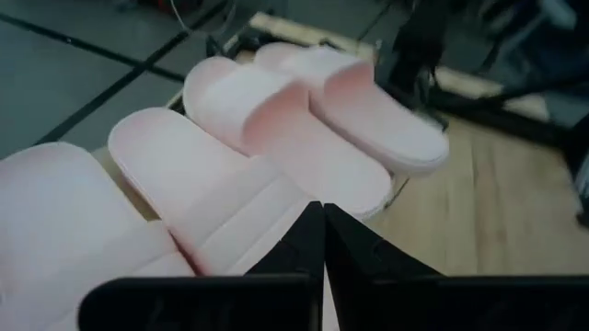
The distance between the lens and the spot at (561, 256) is 457 millimetres.
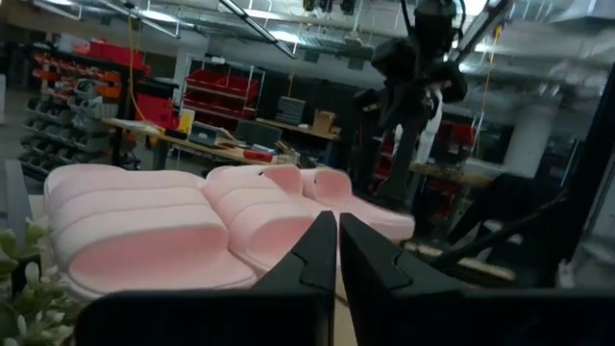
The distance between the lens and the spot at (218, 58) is 4708 millimetres.
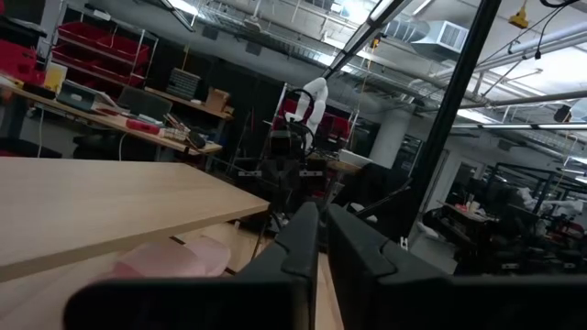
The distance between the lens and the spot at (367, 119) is 4786 millimetres.
